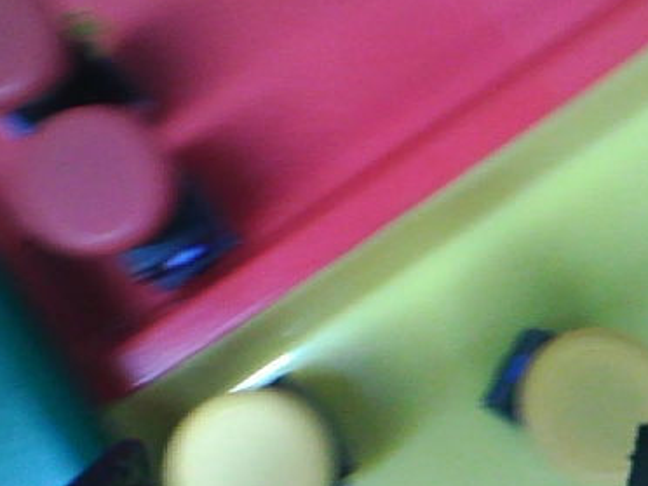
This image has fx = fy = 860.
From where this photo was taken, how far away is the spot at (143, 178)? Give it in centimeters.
21.4 centimeters
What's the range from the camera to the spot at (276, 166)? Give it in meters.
0.291 meters
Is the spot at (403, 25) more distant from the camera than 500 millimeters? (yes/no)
No
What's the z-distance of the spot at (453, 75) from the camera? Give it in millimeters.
290 millimeters
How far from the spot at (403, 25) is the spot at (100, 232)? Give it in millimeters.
135 millimeters
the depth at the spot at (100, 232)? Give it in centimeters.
21.4 centimeters
